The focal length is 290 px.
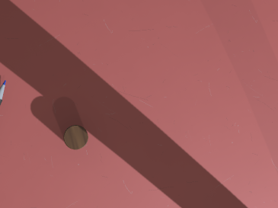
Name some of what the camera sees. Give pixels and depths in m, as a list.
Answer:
- cylinder (75, 137): 0.286 m

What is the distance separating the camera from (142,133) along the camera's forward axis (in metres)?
0.329

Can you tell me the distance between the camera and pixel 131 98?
0.329m

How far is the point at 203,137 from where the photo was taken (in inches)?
13.65

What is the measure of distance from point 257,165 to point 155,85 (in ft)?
0.511

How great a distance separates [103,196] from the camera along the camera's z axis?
31.4cm

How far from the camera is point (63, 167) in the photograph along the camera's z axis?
12.04 inches

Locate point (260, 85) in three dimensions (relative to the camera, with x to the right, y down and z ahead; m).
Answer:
(0.146, -0.022, 0.369)

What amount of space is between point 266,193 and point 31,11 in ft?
1.123

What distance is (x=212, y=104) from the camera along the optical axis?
0.352m

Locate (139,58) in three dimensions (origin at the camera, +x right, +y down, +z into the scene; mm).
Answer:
(0, -52, 335)

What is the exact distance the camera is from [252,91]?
36.6 centimetres
